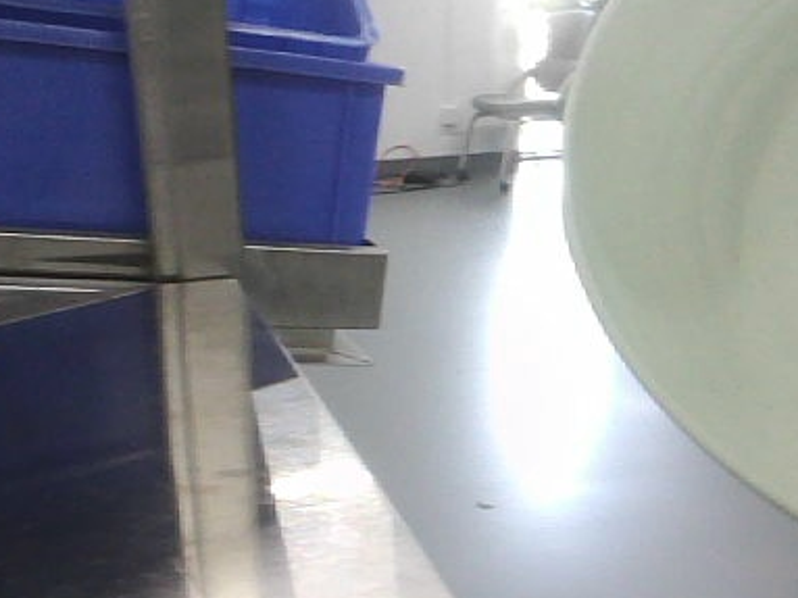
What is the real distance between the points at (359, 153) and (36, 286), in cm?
28.5
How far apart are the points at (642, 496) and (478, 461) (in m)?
0.424
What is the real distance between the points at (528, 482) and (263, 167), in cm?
142.9
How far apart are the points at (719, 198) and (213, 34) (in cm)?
55.7
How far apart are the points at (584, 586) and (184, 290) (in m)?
1.188
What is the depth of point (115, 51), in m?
0.763
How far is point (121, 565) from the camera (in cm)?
38.4
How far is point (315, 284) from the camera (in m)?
0.852
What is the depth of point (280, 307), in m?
0.849
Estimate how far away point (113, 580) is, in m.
0.372
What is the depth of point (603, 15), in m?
0.247
